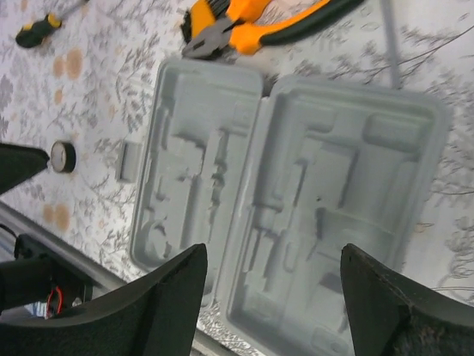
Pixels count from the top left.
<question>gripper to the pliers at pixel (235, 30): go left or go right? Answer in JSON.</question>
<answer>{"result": "left"}</answer>
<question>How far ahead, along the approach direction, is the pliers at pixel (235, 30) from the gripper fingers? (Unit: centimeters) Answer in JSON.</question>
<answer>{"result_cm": 19.2}</answer>
